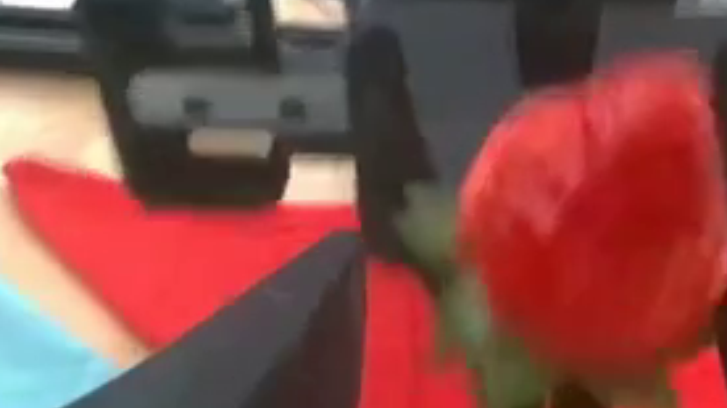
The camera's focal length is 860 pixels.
Going straight from the strawberry at pixel x=599, y=240 to the point at x=580, y=30 covers 86 millimeters.
In this image, the depth of the strawberry at pixel x=599, y=240 is roughly 90 millimeters.
In terms of distance to the camera, between the point at x=399, y=306 and the point at x=522, y=296 the larger belongs to the point at x=399, y=306.
Out of the point at x=580, y=30 and the point at x=554, y=214, closest to the camera is the point at x=554, y=214.
